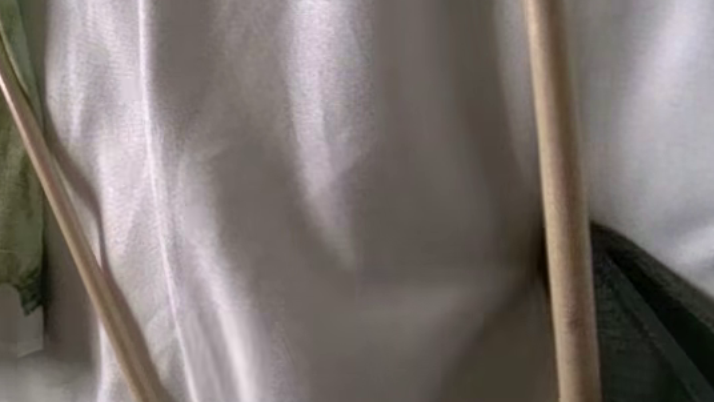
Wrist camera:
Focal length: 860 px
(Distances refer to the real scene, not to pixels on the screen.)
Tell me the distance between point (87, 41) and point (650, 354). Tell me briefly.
I get 11.4 centimeters.
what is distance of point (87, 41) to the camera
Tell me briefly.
15.8 centimeters.
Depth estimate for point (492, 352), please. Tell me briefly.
About 11.1 centimeters from the camera.
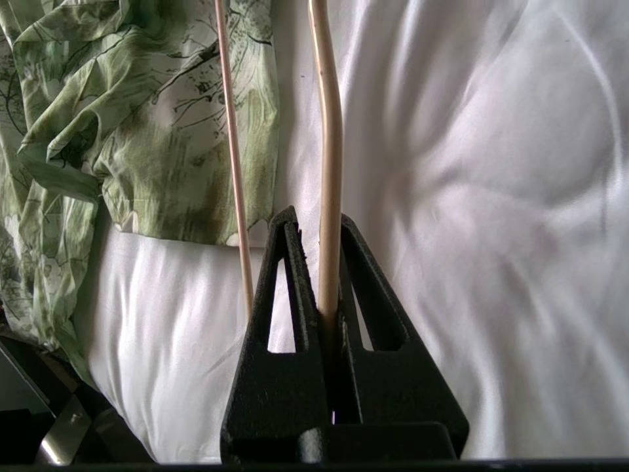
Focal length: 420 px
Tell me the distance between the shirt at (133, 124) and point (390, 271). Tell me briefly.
I get 19.3 centimeters.
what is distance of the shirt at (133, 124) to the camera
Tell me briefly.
27.2 centimeters.
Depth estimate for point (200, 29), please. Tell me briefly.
About 28.2 centimeters from the camera.
